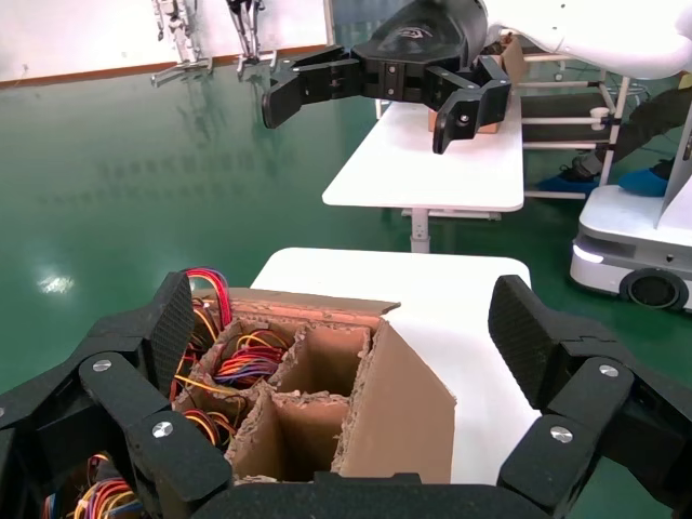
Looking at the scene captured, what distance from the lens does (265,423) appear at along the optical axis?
0.425 m

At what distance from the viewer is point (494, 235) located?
240.6cm

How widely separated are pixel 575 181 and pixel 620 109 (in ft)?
1.523

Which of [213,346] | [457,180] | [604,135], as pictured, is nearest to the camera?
[213,346]

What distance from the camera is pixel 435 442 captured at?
0.453 meters

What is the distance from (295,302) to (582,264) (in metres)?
1.686

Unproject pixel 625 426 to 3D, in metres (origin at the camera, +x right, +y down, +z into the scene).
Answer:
(0.061, 0.036, 0.105)

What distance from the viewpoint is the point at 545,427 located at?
87 millimetres

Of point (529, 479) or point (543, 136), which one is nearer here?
point (529, 479)

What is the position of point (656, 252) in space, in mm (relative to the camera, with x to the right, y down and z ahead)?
(1118, -25, 1760)

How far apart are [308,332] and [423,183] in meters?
1.122

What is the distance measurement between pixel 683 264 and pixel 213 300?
1.803 metres

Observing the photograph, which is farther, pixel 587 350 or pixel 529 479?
pixel 587 350

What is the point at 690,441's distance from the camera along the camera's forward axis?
9.8cm

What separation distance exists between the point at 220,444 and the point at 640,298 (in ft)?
6.165

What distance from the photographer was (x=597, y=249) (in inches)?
73.87

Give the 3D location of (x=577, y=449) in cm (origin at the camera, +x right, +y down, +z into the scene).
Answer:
(4.0, 3.3, 8.3)

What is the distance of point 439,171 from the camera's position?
63.55 inches

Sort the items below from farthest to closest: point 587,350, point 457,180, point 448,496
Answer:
point 457,180 → point 587,350 → point 448,496

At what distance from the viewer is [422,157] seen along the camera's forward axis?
173.9 centimetres

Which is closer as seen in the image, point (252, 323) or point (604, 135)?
point (252, 323)

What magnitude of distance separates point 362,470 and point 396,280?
0.703 m

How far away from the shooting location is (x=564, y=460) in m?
0.080
